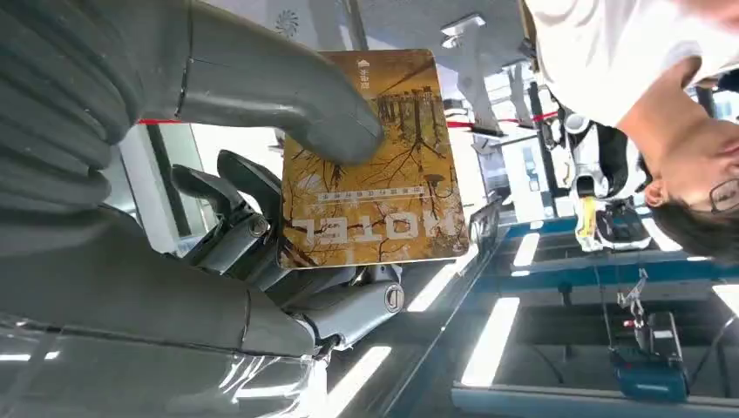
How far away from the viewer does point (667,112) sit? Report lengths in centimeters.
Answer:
I'd say 63.0 centimeters.
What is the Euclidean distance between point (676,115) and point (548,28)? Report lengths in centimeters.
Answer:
Around 26.1 centimeters, point to point.
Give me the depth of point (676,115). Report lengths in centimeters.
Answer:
It's about 62.1 centimeters away.
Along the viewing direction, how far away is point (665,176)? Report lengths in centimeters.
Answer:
Somewhere near 61.8 centimeters.
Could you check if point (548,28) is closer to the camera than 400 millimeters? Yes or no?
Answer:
No.
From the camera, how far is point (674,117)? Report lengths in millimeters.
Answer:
622 millimeters or so.
